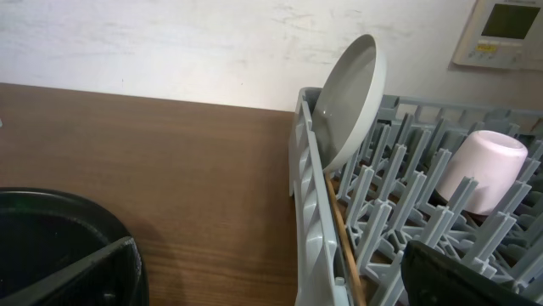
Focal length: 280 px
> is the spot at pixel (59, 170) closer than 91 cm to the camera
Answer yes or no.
Yes.
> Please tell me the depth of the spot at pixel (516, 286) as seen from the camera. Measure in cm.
Estimated at 26.3 cm.
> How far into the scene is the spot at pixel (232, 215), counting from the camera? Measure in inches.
Estimated at 13.1 in.
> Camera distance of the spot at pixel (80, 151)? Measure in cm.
41.8 cm from the camera.
